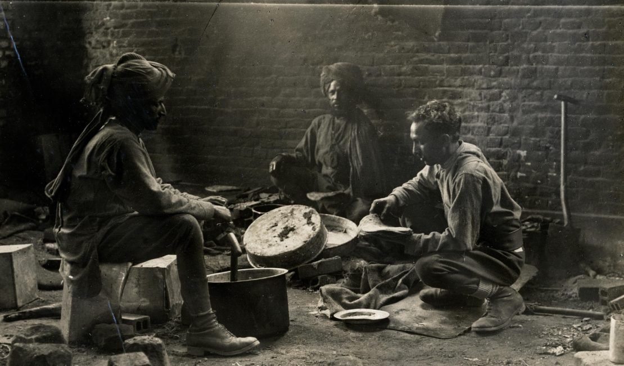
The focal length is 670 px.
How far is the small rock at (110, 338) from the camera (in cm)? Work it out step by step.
Opposite edges: (91, 334), (135, 334)
Actual size ≈ 29.0 cm
Size in pixels = 135 - 91 = 44 px
Depth = focal length × actual size / size in pixels = 670 × 29.0 / 44 = 441.6 cm
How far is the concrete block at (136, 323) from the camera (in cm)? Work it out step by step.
Opposite edges: (121, 322), (151, 325)
Actual size ≈ 21.2 cm
Size in pixels = √((151 - 121)² + (325 - 322)²) = 30 px
Depth = focal length × actual size / size in pixels = 670 × 21.2 / 30 = 473.5 cm
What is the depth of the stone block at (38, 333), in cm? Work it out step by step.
Opposite edges: (11, 341), (64, 340)
Actual size ≈ 31.5 cm
Size in pixels = √((64 - 11)² + (341 - 340)²) = 53 px
Depth = focal length × actual size / size in pixels = 670 × 31.5 / 53 = 398.2 cm
